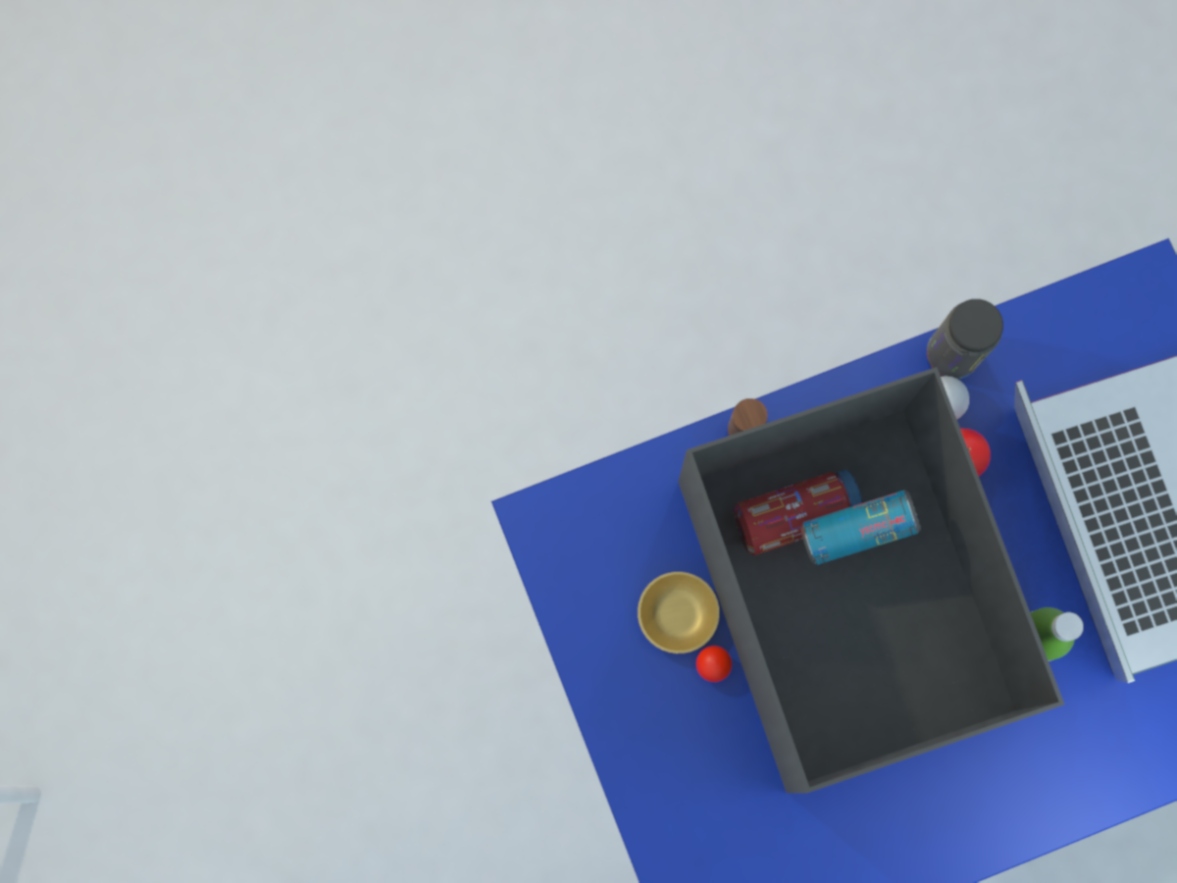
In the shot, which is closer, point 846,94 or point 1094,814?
point 1094,814

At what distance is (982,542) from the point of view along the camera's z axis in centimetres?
214.6

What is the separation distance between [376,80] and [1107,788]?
182.2 cm

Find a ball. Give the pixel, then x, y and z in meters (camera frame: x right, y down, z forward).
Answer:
(714,663), at (0.151, 0.265, 2.226)

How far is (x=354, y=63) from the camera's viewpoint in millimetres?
3335

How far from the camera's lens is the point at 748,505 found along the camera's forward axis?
2.24m

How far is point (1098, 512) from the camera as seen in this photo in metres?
2.29

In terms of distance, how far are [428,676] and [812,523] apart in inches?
43.81

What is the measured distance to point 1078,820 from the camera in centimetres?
223.3

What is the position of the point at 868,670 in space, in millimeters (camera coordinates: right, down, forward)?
(340, 278, 2263)

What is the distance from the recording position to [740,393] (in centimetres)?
322.1

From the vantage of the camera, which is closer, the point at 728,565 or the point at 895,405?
the point at 728,565

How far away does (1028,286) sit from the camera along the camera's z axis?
3.25 meters

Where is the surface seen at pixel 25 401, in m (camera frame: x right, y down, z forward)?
(-0.973, -0.069, 3.223)

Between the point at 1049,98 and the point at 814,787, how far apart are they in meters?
1.73

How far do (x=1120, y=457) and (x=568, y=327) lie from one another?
3.903ft

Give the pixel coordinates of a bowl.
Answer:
[678, 612]

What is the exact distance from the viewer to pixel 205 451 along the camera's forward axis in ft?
10.52

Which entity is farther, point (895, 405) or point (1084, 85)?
point (1084, 85)
